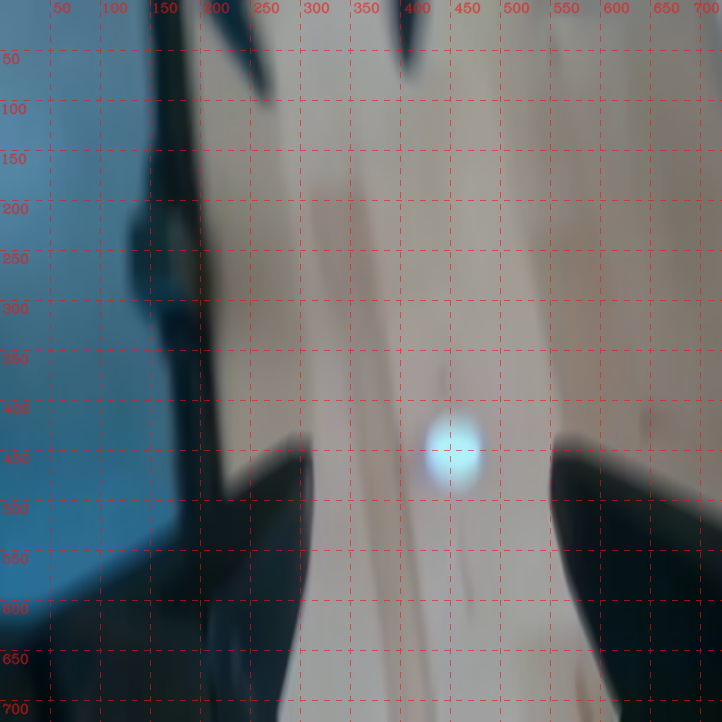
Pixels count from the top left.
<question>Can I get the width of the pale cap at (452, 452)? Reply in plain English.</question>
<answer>That'd be about 2.8 centimetres.</answer>
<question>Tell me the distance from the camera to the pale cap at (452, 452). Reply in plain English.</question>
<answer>30.8 centimetres.</answer>
